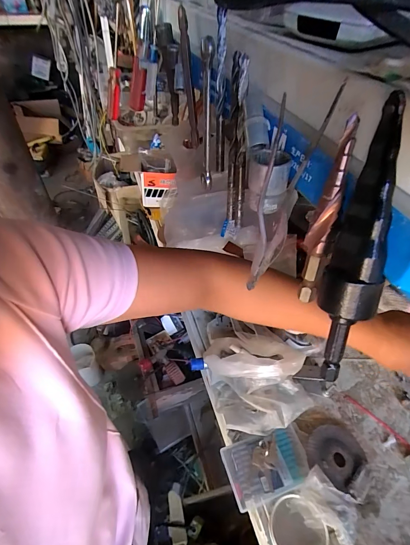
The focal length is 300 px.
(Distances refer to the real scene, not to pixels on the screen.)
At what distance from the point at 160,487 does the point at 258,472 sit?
3.059 ft

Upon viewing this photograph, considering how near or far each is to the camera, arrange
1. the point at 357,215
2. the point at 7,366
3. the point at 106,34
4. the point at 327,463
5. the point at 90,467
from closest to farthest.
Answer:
the point at 357,215
the point at 7,366
the point at 90,467
the point at 327,463
the point at 106,34

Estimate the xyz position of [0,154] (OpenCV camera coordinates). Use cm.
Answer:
(-73.6, -42.7, 106.7)

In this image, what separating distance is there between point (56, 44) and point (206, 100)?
122.5 cm

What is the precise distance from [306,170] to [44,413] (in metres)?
0.242

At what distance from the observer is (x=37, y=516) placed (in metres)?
0.213

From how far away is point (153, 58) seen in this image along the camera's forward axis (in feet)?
1.067

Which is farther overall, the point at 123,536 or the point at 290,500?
the point at 290,500

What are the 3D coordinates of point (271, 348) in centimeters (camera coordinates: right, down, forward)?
(9.2, 10.5, 40.9)

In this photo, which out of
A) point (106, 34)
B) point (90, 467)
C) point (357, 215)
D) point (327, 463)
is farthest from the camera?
point (106, 34)

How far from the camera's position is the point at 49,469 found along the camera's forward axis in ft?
0.733

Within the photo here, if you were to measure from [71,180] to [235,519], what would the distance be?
8.696 feet

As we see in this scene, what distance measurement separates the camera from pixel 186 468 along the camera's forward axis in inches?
44.13

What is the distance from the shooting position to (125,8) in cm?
44.9

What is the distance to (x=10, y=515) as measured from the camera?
19.5 centimetres

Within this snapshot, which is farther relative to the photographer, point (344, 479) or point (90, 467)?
point (344, 479)

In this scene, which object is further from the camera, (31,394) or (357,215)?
(31,394)

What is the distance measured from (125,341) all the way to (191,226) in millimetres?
872

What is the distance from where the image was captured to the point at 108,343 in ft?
4.115

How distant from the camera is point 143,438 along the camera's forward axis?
3.936 ft

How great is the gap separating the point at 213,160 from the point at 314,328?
24.6 cm

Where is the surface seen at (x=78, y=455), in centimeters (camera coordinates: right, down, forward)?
(-10.4, 15.0, 24.3)

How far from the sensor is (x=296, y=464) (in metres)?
0.381
